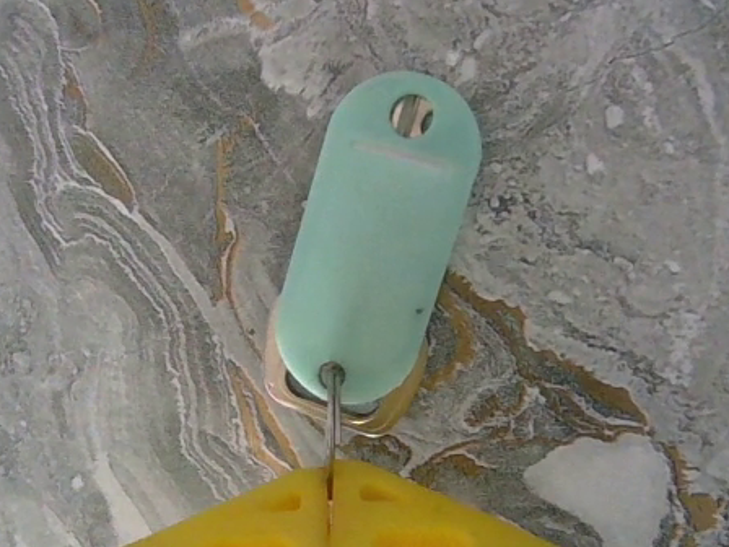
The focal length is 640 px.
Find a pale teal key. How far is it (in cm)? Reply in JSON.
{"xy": [388, 199], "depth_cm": 9.1}
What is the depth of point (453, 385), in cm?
9.6
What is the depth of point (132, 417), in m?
0.110
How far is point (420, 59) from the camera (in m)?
0.091
